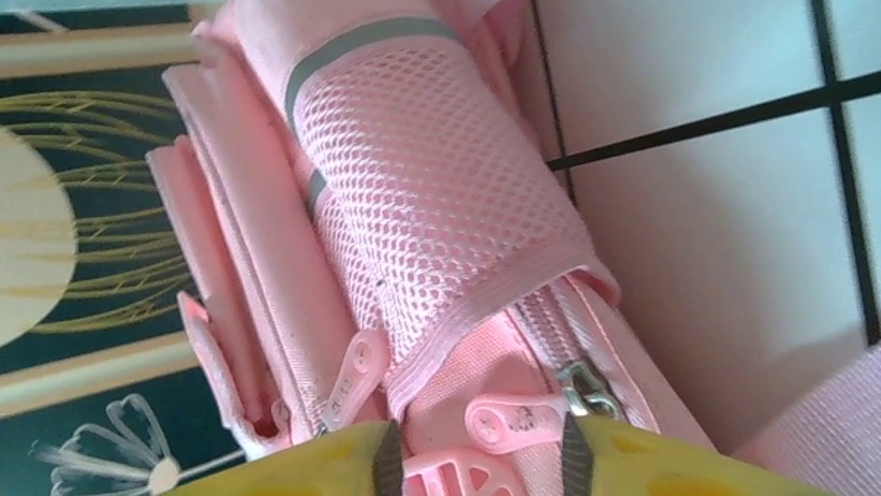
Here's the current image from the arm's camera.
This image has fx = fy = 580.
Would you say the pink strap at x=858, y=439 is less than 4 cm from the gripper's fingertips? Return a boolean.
false
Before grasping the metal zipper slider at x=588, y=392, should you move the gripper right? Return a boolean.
true
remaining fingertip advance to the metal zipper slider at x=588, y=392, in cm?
3.1 cm
